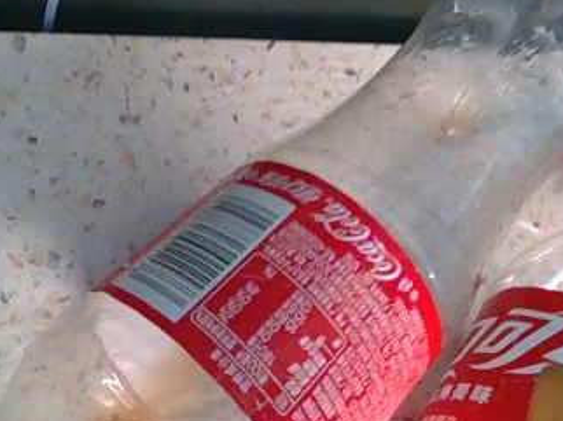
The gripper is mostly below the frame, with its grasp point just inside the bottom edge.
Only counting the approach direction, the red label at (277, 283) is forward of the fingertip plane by 31 millimetres.
